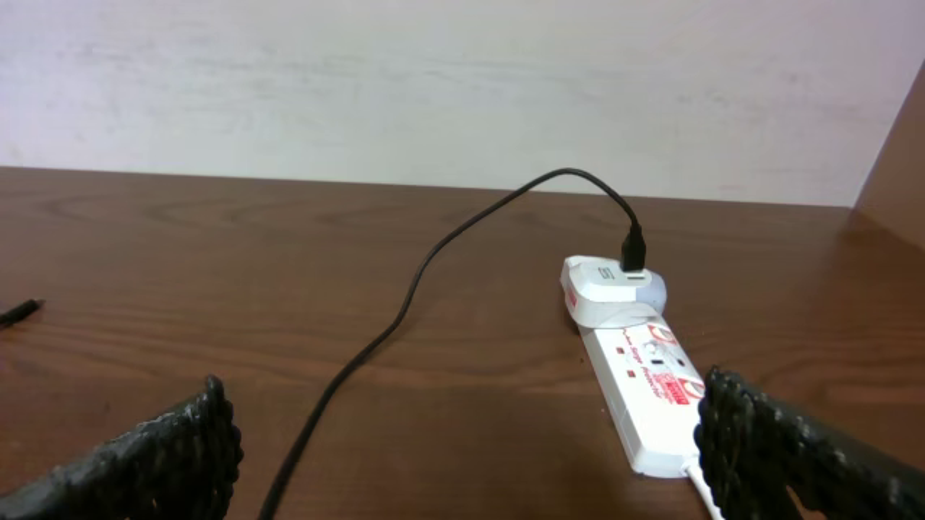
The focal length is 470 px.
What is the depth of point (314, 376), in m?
0.326
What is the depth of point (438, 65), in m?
0.544
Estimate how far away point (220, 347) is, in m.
0.347
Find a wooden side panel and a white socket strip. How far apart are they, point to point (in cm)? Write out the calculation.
Wooden side panel: pixel (895, 161), depth ≈ 56.8 cm
White socket strip: pixel (646, 382), depth ≈ 29.9 cm
Difference across the image ≈ 45.9 cm
Depth difference = 56.8 - 29.9 = 26.9 cm
Distance = sqrt(difference across the image^2 + depth difference^2) = sqrt(45.9^2 + 26.9^2) = 53.2 cm
